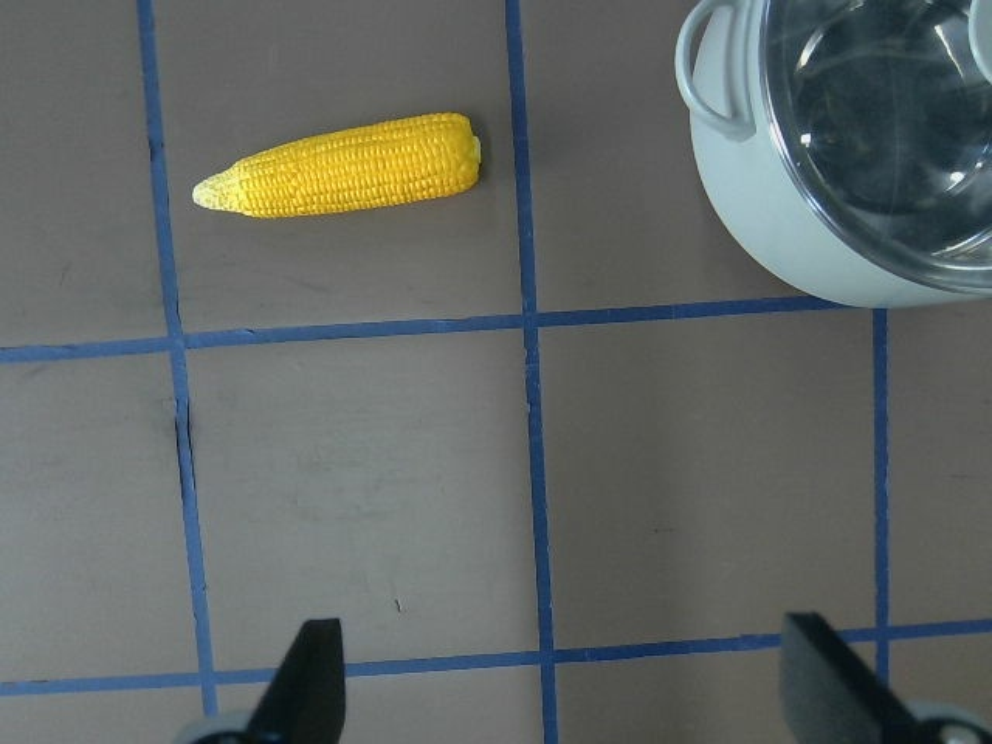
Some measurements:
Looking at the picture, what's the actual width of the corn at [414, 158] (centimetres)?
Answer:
~4.6 centimetres.
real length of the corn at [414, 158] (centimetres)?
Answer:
~18.6 centimetres.
